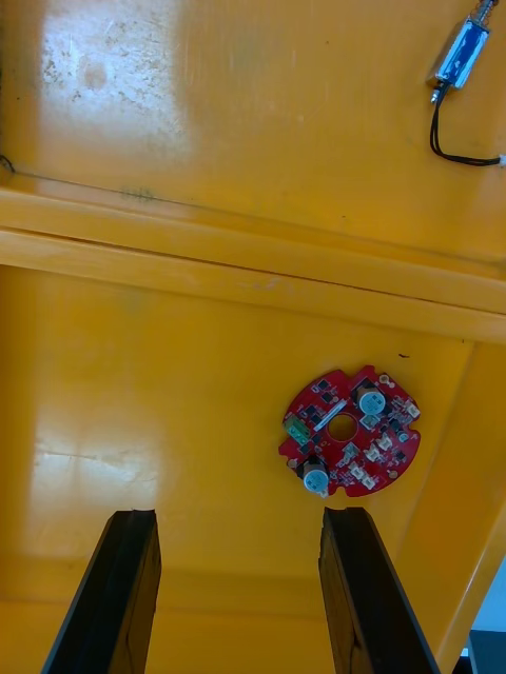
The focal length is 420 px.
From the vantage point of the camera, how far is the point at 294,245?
0.18 meters

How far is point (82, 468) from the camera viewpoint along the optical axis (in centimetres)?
28.2

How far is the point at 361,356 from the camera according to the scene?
0.27 m

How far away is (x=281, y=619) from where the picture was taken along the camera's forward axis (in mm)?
334

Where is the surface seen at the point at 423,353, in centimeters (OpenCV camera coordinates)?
(11.9, 1.8, 27.3)

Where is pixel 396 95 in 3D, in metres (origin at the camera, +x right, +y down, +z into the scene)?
(0.084, -0.126, 0.223)

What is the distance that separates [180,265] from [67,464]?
0.18 metres

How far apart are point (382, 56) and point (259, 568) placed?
13.86 inches

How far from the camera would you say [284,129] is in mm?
225

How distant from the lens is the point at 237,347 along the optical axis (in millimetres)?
262

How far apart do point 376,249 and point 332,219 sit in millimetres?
31

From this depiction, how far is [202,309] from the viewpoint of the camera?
253 millimetres

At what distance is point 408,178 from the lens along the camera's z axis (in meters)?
0.24

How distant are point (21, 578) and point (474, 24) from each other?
0.45 meters

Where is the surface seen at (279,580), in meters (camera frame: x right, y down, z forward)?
(0.029, 0.201, 0.325)

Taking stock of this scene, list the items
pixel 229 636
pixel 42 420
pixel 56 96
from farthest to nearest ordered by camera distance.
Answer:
pixel 229 636 → pixel 42 420 → pixel 56 96

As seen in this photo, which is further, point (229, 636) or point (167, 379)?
point (229, 636)

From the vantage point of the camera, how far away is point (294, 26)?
0.21m

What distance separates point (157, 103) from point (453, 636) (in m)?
0.37

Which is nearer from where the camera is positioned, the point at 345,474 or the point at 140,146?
the point at 140,146

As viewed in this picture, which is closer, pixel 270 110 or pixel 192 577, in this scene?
pixel 270 110

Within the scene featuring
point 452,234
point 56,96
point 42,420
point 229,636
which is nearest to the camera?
point 56,96

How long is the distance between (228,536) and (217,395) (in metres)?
0.12
